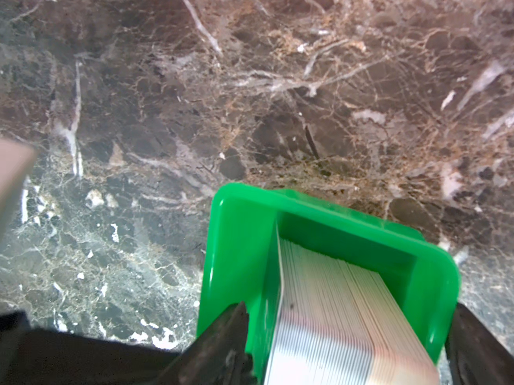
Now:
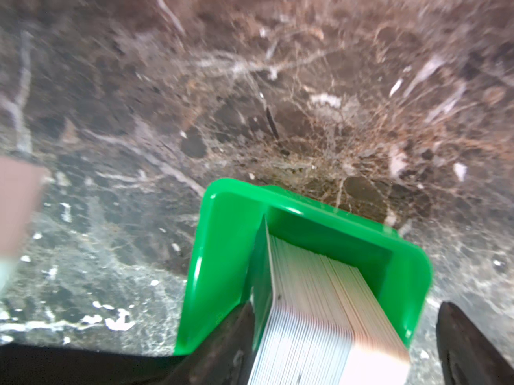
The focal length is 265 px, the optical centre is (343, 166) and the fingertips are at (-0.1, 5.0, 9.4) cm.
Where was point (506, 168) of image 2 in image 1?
out of view
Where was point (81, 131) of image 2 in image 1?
[126, 154]
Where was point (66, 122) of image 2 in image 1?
[113, 146]
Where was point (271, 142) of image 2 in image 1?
[311, 163]
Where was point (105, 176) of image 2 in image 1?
[149, 198]
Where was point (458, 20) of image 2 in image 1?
out of view
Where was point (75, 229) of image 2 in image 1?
[123, 248]
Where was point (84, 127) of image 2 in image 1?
[129, 151]
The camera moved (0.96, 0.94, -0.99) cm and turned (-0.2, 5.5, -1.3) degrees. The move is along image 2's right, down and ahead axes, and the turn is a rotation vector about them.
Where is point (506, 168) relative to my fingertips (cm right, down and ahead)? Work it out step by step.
In image 1: out of view, so can't triangulate
Depth by eye ~ 12.7 cm
Right of the camera = (x - centre x) * depth / focal length = (506 - 343) * 12.7 / 265 = 7.8 cm
Down from the camera = (y - centre y) * depth / focal length = (168 - 166) * 12.7 / 265 = 0.1 cm
From the fingertips = (right, down, depth) - fingertips = (7.8, 0.1, 12.7) - (-0.1, 5.0, 9.4) = (7.9, -4.9, 3.3) cm
Between the fingers? no
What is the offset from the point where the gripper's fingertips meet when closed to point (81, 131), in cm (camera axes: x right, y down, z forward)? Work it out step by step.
In image 1: (126, 154)
Lens distortion: small
With the camera's turn undone = (126, 154) rotated by (0.2, -5.5, 1.3) degrees = (80, 146)
Parallax in y = 146 - 131 = 15 px
Pixels from centre = 146 - 166 = -20 px
Depth = (focal length * move down - pixels from centre * move ahead) / parallax = (265 * 0.94 - (-20) * (-0.99)) / 15 = (249.1 - 19.8) / 15 = 229.3 / 15 = 15.3 cm
Right of the camera = (x - centre x) * depth / focal length = (81 - 343) * 15.3 / 265 = -15.1 cm
Down from the camera = (y - centre y) * depth / focal length = (131 - 166) * 15.3 / 265 = -2.0 cm
From the fingertips = (right, down, depth) - fingertips = (-15.1, -2.0, 15.3) - (-0.1, 5.0, 9.4) = (-15.0, -7.0, 5.9) cm
Between the fingers? no
